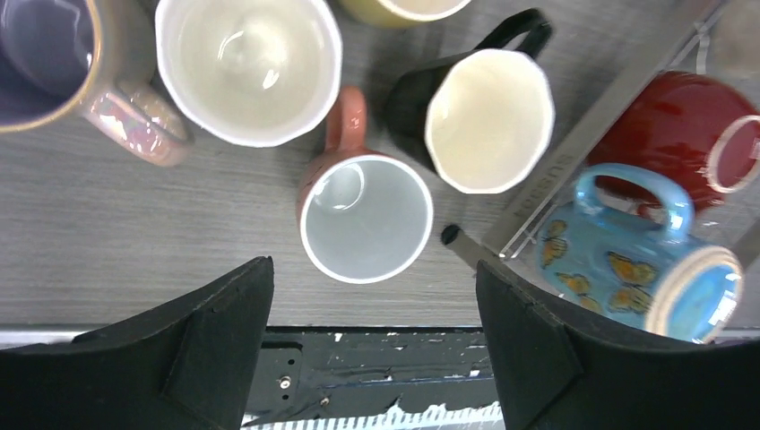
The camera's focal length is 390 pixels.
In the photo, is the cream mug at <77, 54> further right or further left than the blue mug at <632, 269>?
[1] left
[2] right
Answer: [1] left
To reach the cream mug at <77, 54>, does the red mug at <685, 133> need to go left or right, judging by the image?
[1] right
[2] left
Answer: [2] left
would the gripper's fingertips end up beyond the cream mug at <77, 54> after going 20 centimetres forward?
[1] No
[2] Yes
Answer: [2] Yes
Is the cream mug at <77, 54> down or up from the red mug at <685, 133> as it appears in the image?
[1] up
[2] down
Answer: [1] up
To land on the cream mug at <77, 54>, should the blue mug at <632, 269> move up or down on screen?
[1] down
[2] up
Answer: [2] up
